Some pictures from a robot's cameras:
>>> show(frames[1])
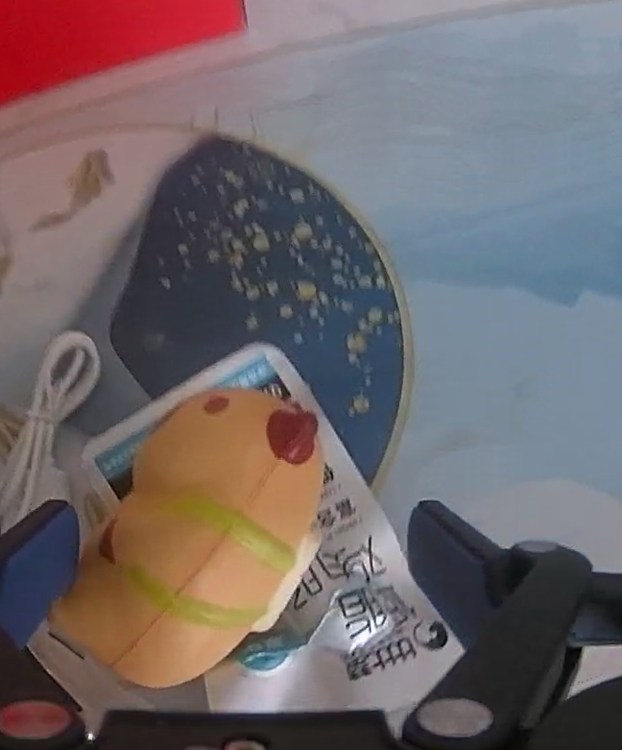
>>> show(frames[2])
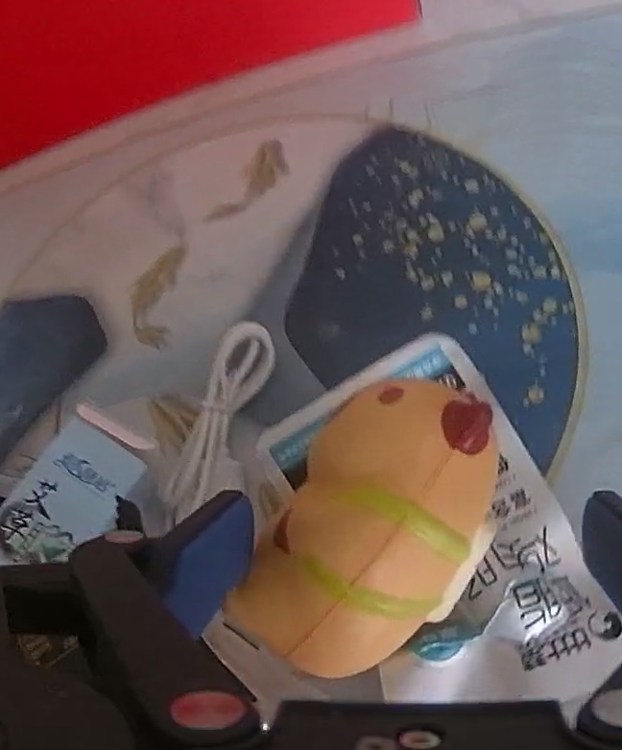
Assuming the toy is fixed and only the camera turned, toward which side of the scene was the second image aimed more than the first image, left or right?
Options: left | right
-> left
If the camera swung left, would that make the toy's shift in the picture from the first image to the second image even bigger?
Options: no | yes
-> yes
